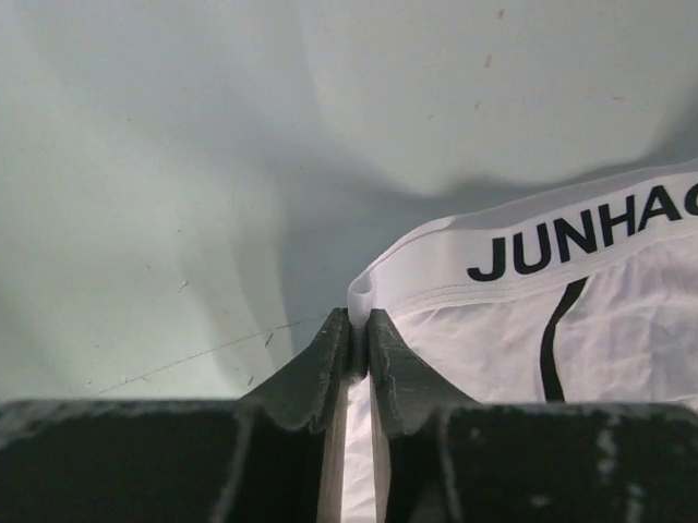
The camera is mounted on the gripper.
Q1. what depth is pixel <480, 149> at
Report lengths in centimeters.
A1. 17.2 cm

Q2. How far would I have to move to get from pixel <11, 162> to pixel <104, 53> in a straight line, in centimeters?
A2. 4.4 cm

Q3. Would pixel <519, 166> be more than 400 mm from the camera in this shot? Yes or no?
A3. no

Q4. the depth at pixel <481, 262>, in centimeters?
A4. 18.0 cm

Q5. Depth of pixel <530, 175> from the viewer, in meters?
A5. 0.180 m

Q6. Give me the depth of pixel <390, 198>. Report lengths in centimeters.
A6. 17.2 cm

